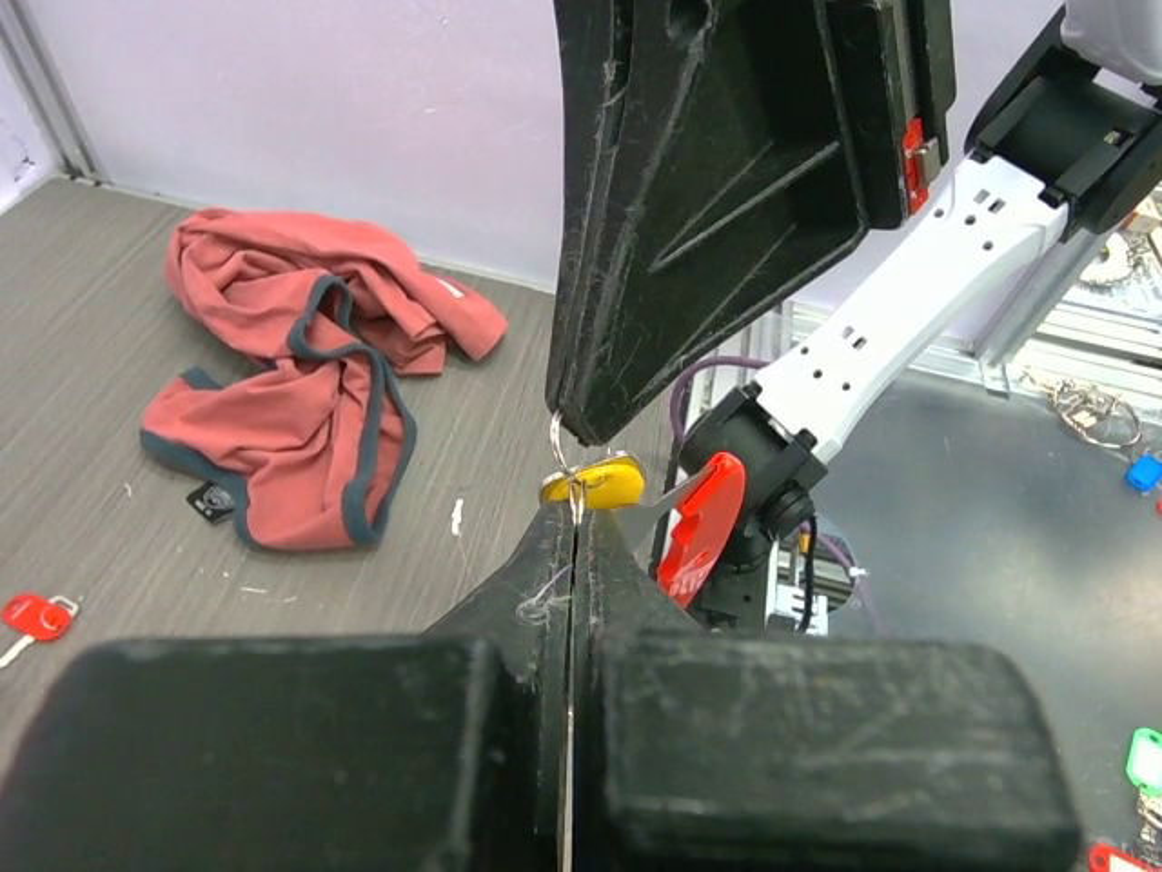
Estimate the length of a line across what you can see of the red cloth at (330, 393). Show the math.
Physical size ≈ 23.0 cm
Edge pixels: (180, 300), (411, 444)
Size in pixels = √((411 − 180)² + (444 − 300)²) = 272 px
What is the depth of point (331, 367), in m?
0.560
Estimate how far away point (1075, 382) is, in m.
0.712
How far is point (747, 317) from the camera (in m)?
0.156
